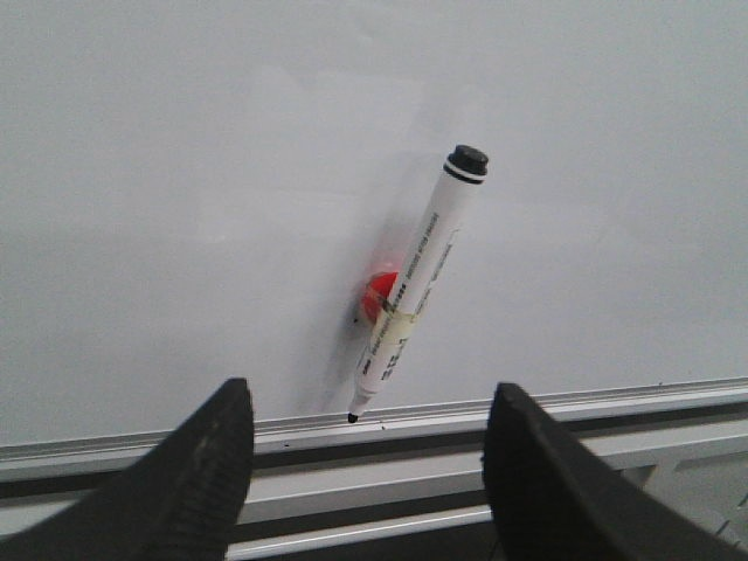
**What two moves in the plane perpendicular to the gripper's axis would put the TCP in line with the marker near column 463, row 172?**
3.3 cm to the right, 2.9 cm up

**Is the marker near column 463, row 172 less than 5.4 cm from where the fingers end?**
nope

